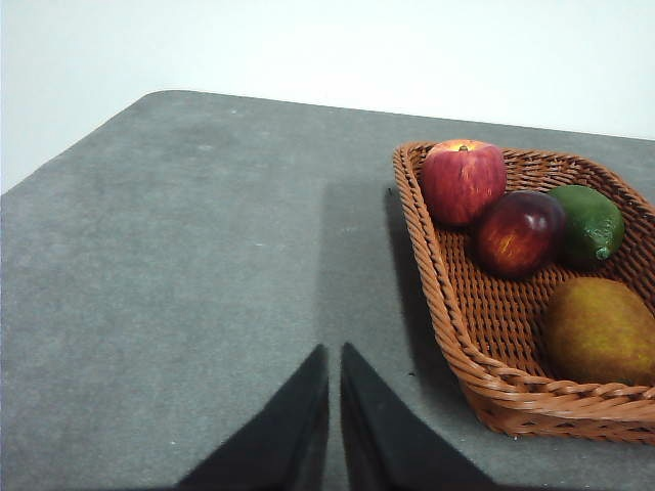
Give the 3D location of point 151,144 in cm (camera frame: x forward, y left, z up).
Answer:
(51.6, 20.3, 11.2)

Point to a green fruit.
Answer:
(588, 224)

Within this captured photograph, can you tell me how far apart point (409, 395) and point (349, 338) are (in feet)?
0.17

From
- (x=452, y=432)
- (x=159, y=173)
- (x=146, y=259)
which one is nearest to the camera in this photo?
(x=452, y=432)

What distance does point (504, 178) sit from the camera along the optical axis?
37.6 centimetres

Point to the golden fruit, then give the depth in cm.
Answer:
[600,328], 25.0 cm

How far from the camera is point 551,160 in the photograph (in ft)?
1.42

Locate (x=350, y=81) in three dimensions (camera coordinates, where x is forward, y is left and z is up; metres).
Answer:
(0.685, -0.022, 0.243)

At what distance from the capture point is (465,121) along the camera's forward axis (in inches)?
27.99

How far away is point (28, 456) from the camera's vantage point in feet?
0.68

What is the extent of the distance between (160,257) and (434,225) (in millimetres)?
222

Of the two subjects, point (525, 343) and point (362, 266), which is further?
point (362, 266)

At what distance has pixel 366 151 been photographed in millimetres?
566

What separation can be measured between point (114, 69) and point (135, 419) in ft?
1.96

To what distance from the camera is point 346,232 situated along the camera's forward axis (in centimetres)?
39.9

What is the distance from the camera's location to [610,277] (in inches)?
13.87

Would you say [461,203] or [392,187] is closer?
[461,203]

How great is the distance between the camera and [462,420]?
24.6 centimetres

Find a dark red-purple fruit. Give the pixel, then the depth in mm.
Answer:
(516, 232), 316 mm

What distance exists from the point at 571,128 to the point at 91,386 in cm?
72.9

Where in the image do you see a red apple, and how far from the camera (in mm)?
[463, 181], 360 mm
